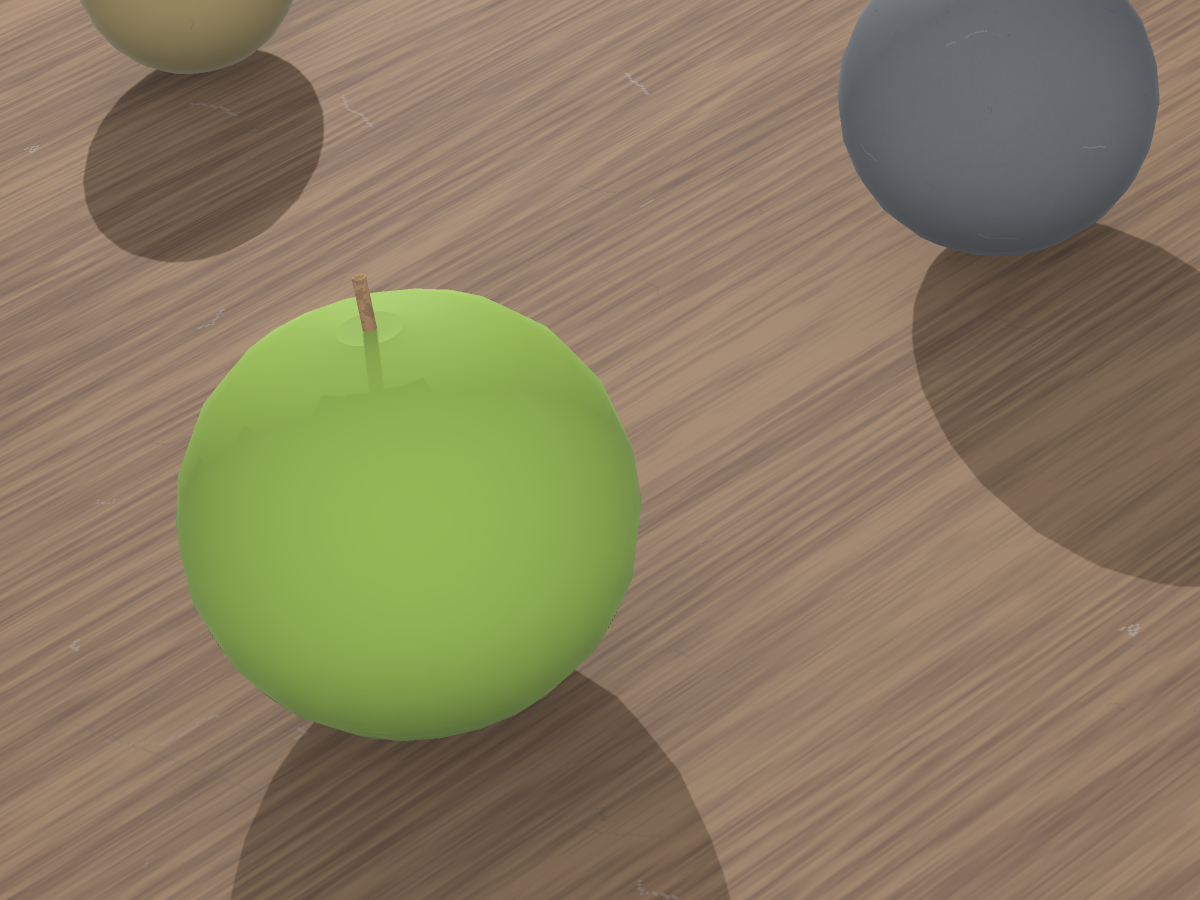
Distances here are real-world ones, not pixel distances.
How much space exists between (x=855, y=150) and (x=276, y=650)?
0.20 metres

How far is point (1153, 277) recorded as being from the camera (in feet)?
2.45

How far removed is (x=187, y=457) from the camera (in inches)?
24.74

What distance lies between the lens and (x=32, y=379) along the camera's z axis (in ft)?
2.57

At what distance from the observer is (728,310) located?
76.1 cm

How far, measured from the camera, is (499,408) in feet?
1.99

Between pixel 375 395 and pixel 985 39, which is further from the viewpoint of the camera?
pixel 985 39

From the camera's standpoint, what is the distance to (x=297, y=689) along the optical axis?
61.8 cm

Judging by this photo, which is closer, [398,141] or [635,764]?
[635,764]

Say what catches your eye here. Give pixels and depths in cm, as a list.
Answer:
- ball [998, 116]: 72.1 cm

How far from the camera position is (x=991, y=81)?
72.0 cm

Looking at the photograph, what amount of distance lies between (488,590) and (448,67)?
30.8cm

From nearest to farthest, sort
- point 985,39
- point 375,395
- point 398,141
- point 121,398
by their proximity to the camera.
point 375,395 < point 985,39 < point 121,398 < point 398,141

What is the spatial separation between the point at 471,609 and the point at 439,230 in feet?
0.74

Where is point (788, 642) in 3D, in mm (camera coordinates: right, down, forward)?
(34, 35, 653)

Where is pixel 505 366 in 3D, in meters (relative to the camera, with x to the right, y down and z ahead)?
(-0.016, -0.014, 0.613)

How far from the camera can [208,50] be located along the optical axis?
884 millimetres
